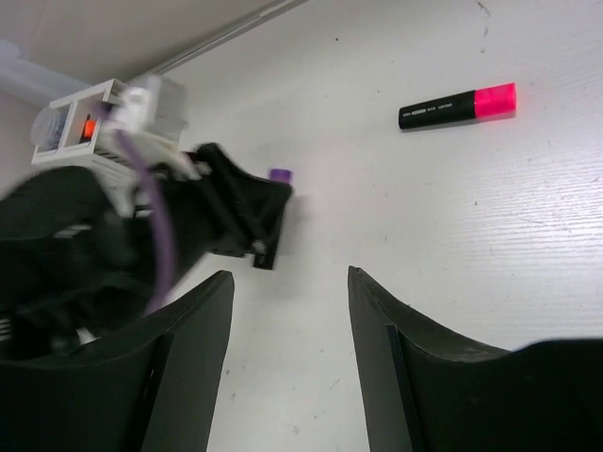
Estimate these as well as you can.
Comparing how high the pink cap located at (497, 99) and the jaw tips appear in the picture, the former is higher.
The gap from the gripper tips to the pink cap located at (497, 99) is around 28.1 cm.
